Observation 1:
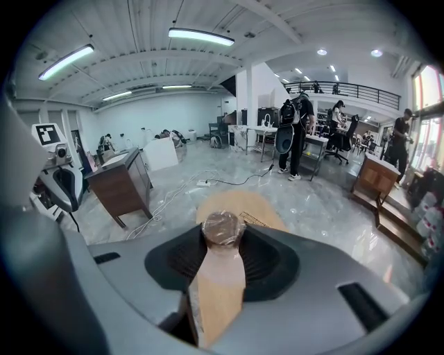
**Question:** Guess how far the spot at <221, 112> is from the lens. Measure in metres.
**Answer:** 6.11 m

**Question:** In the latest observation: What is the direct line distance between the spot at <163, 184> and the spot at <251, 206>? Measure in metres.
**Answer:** 1.81 m

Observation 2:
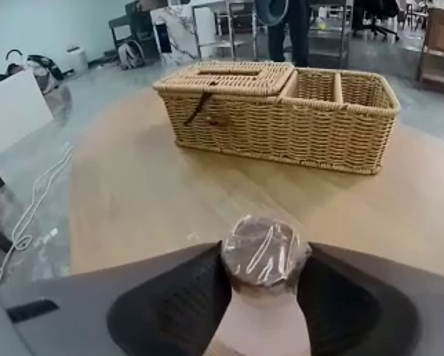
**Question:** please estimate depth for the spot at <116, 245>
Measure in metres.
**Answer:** 0.24 m

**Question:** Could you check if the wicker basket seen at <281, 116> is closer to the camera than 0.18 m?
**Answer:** nope

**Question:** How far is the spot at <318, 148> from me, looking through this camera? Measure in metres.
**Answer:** 0.23 m

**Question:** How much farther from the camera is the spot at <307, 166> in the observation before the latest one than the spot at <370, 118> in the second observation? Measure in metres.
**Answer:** 1.71 m

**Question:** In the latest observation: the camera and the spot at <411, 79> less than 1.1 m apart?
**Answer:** nope

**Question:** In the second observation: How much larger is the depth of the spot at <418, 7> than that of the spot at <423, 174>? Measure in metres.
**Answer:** 2.19 m

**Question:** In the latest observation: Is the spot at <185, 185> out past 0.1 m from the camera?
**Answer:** yep

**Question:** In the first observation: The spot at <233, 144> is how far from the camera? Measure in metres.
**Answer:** 3.46 m

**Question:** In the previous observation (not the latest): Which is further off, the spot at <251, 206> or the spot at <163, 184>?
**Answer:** the spot at <163, 184>

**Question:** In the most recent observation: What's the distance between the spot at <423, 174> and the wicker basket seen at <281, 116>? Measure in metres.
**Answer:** 0.22 m

